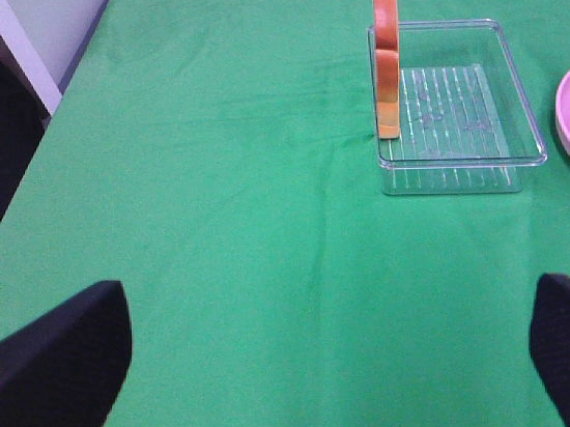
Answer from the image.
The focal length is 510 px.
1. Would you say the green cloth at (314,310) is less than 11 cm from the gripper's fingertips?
no
